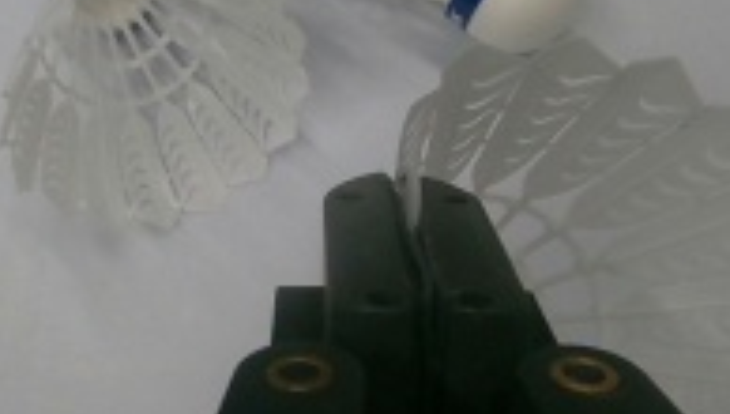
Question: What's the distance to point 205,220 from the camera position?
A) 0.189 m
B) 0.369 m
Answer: A

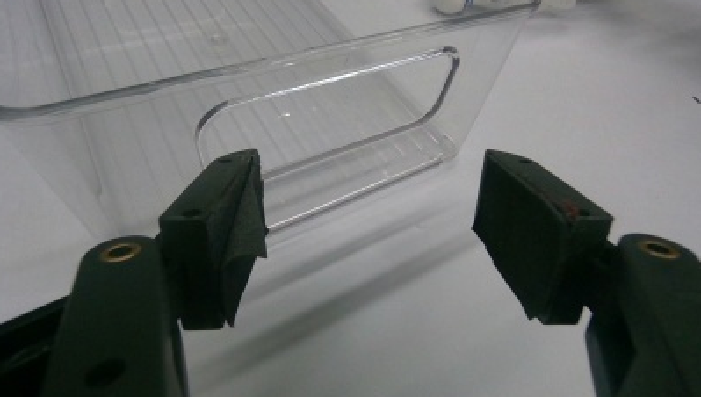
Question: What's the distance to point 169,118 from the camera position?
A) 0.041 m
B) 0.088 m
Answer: B

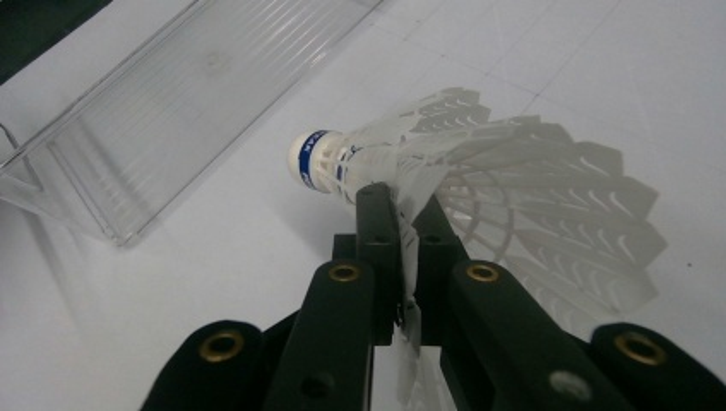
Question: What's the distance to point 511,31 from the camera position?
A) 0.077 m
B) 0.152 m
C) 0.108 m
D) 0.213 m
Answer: D

